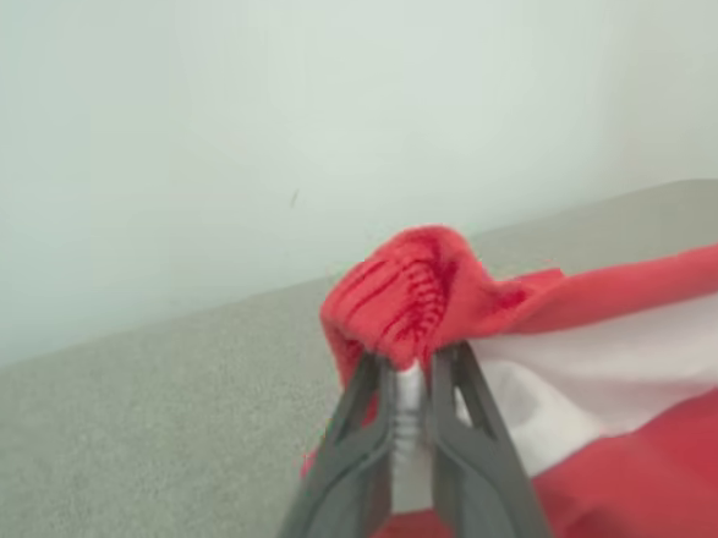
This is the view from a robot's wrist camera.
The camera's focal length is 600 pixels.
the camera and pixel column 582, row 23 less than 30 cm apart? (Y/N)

N

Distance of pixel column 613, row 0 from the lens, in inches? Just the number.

24.8

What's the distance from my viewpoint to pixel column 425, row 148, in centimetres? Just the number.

59.0

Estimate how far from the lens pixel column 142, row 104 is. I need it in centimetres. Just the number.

44.8

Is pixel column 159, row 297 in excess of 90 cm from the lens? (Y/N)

N

